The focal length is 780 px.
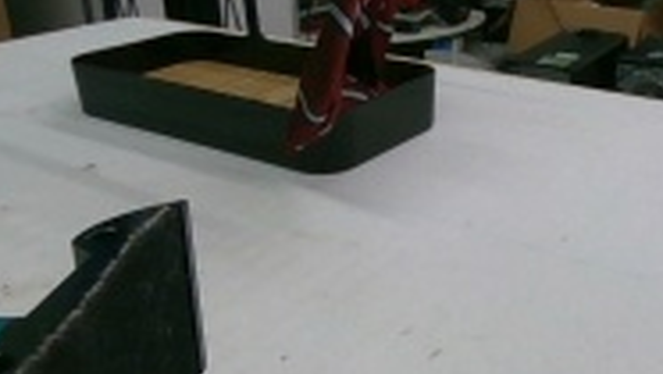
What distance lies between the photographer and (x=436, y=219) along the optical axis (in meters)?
0.313

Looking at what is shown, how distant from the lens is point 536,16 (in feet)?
8.948

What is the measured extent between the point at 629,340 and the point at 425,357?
6.2 cm

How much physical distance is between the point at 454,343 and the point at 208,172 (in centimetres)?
17.8

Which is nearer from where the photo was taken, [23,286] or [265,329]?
[265,329]

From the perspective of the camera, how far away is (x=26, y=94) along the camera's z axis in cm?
51.4

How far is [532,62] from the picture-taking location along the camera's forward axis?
1.681 meters

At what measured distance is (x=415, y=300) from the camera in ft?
0.843

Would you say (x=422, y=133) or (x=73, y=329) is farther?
(x=422, y=133)

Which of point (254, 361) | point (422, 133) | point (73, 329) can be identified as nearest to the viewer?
point (73, 329)

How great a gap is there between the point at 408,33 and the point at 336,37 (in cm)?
278.7

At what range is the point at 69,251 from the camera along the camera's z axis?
30.7cm

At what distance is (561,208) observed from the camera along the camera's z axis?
12.38 inches

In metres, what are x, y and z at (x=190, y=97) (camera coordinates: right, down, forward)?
(-0.069, -0.045, 0.403)

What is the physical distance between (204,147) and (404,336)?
0.199m

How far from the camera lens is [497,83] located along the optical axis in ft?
1.607

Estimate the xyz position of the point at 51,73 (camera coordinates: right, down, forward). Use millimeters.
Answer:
(-189, -78, 563)

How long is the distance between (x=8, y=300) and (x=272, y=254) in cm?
9.0

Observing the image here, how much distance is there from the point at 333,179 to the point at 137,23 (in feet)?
1.380

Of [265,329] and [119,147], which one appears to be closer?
[265,329]

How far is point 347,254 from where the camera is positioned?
290 mm

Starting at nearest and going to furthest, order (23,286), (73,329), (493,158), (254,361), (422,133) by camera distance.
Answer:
(73,329)
(254,361)
(23,286)
(493,158)
(422,133)

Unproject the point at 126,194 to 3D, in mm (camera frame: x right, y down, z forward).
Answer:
(-89, 3, 355)
